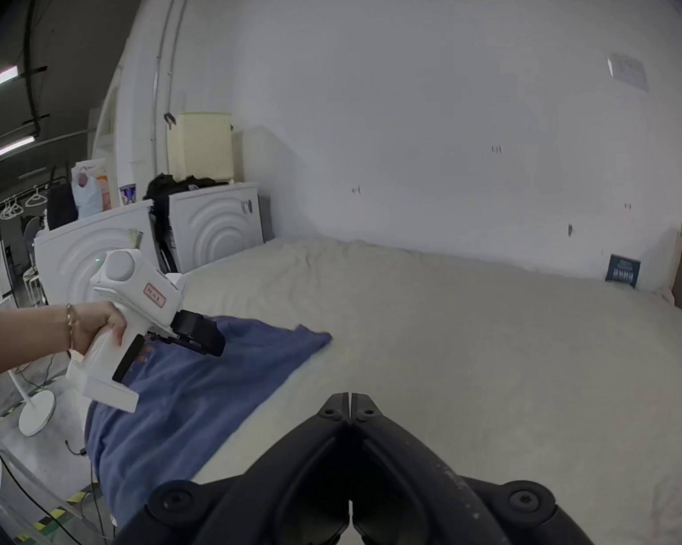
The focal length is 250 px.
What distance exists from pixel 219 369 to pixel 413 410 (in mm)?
318

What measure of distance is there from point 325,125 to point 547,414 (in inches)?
55.31

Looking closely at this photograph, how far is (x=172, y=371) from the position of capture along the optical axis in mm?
371

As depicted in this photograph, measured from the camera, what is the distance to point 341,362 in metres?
0.403

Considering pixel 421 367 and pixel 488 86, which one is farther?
pixel 488 86

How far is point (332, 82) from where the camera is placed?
42.16 inches

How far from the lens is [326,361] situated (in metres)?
0.406

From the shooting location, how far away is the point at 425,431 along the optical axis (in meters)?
0.262

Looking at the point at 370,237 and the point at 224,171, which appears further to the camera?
the point at 224,171

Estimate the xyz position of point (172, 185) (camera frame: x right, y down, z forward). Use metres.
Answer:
(-0.917, -0.482, 1.128)

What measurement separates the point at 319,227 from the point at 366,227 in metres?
0.304

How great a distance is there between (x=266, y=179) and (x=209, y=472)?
1.585m

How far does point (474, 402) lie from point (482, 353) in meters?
0.122

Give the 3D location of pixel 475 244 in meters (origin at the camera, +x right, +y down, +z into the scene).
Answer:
(0.570, -0.128, 0.965)

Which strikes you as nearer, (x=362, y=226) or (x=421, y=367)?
(x=421, y=367)

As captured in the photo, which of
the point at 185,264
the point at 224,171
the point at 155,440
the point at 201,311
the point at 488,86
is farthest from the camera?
the point at 224,171

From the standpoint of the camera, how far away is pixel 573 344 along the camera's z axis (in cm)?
35.4

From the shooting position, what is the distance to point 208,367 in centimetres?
38.1

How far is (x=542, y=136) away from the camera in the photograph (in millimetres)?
670

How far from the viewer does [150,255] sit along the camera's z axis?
917 mm

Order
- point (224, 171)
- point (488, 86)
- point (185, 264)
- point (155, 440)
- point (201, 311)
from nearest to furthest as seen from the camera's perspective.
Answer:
point (155, 440) < point (201, 311) < point (488, 86) < point (185, 264) < point (224, 171)

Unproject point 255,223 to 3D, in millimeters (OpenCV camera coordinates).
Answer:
(-507, -293, 1431)

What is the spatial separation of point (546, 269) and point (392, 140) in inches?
34.53
